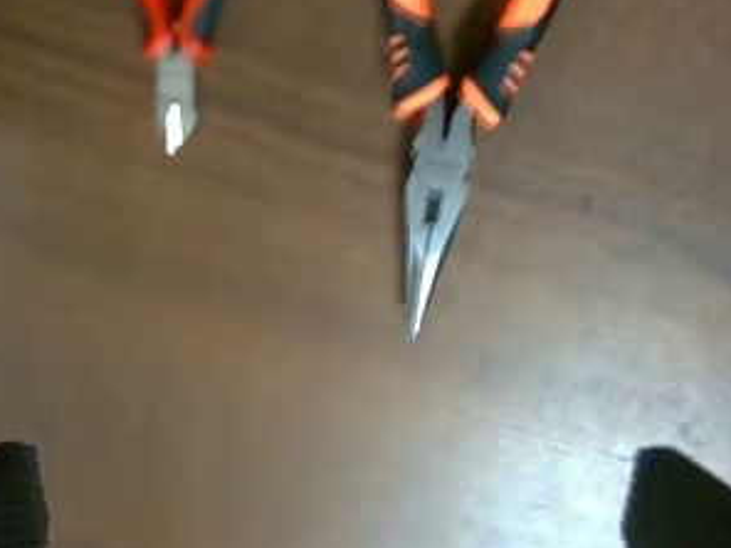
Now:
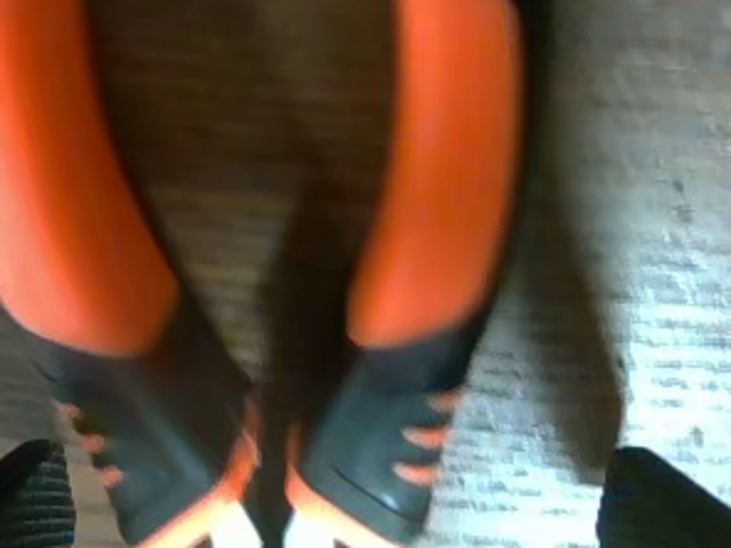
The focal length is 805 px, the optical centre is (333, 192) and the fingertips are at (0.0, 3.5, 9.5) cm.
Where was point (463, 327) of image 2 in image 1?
[540, 23]
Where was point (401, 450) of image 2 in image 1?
[508, 73]
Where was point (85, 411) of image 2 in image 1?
[406, 37]
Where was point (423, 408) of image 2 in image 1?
[519, 56]
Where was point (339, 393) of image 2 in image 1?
[487, 55]
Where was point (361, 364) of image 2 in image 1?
[499, 41]
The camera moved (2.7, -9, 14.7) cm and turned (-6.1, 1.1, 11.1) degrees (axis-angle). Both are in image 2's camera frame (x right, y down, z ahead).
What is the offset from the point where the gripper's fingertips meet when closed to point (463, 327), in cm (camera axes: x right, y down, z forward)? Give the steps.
In image 1: (540, 23)
Lens distortion: small
With the camera's turn undone = (540, 23) rotated by (6.1, -1.1, -11.1) degrees = (484, -104)
Parallax in y = -104 - 327 = -431 px
Pixels from centre = -104 - 192 = -296 px
Depth = (focal length * move down - pixels from centre * move ahead) / parallax = (805 * (-9) - (-296) * 14.7) / (-431) = (-7245 - (-4351.2)) / (-431) = -2893.8 / (-431) = 6.7 cm
Right of the camera = (x - centre x) * depth / focal length = (463 - 333) * 6.7 / 805 = 1.1 cm
Down from the camera = (y - centre y) * depth / focal length = (327 - 192) * 6.7 / 805 = 1.1 cm
Offset = (right, down, depth) - fingertips = (1.1, 1.1, 6.7) - (0.0, 3.5, 9.5) = (1.1, -2.4, -2.8) cm
Between the fingers? no
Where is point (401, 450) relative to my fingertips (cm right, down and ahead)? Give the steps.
In image 1: (508, 73)
Lens distortion: small
With the camera's turn undone = (508, 73) rotated by (6.1, -1.1, -11.1) degrees = (461, -46)
Parallax in y = -46 - 450 = -496 px
Pixels from centre = -46 - 192 = -238 px
Depth = (focal length * move down - pixels from centre * move ahead) / parallax = (805 * (-9) - (-238) * 14.7) / (-496) = (-7245 - (-3498.6)) / (-496) = -3746.4 / (-496) = 7.6 cm
Right of the camera = (x - centre x) * depth / focal length = (401 - 333) * 7.6 / 805 = 0.6 cm
Down from the camera = (y - centre y) * depth / focal length = (450 - 192) * 7.6 / 805 = 2.4 cm
Offset = (right, down, depth) - fingertips = (0.6, 2.4, 7.6) - (0.0, 3.5, 9.5) = (0.6, -1.1, -1.9) cm
Between the fingers? maybe
